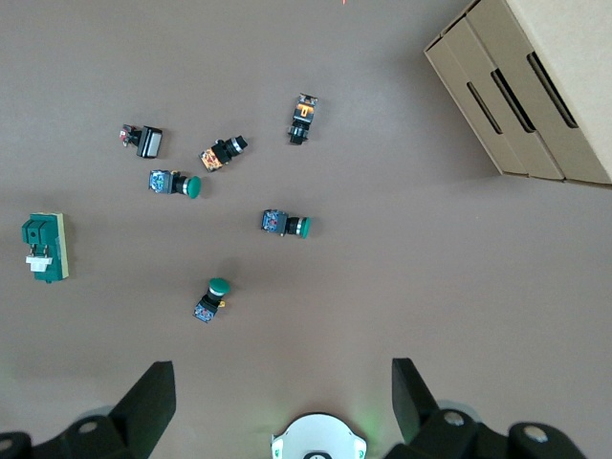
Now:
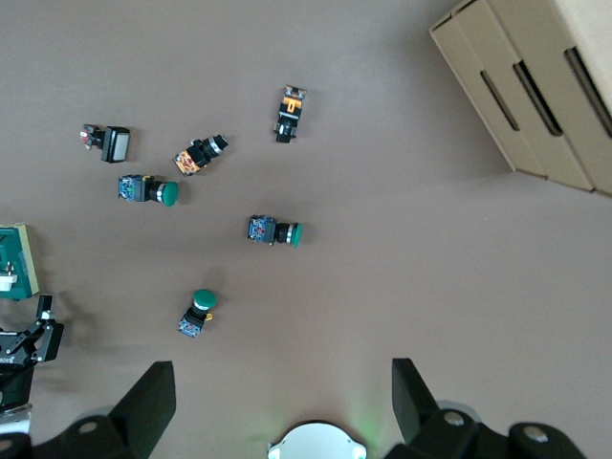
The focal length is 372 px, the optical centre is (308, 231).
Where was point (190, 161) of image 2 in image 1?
[214, 157]
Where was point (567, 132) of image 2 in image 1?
[538, 128]
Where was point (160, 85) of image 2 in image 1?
[191, 93]
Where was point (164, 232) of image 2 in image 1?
[186, 223]
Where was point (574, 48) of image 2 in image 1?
[533, 52]
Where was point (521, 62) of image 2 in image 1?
[497, 70]
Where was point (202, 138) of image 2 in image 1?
[225, 138]
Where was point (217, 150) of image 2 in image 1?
[238, 149]
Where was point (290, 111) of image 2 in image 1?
[303, 115]
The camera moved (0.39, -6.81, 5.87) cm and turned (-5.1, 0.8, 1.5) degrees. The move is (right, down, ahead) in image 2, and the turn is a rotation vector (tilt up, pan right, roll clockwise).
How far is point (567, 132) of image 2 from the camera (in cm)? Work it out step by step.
Match in image 1: (538, 128)
Lens distortion: small
Without the rotation = (538, 128) rotated by (5.1, -0.8, -1.5) degrees = (534, 86)
Shift in y = 86 - 132 = -46 px
Pixels from centre = 86 - 231 = -145 px
Depth = (focal length · move down - pixels from centre · move ahead) / shift = (372 · (-6.81) - (-145) · 5.87) / (-46) = (-2533.32 - (-851.15)) / (-46) = -1682.17 / (-46) = 36.6 cm
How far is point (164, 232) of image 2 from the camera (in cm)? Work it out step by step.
Match in image 1: (186, 223)
Lens distortion: small
Without the rotation = (186, 223) rotated by (5.1, -0.8, -1.5) degrees = (179, 193)
Shift in y = 193 - 232 = -39 px
Pixels from centre = 193 - 231 = -38 px
Depth = (focal length · move down - pixels from centre · move ahead) / shift = (372 · (-6.81) - (-38) · 5.87) / (-39) = (-2533.32 - (-223.06)) / (-39) = -2310.26 / (-39) = 59.2 cm
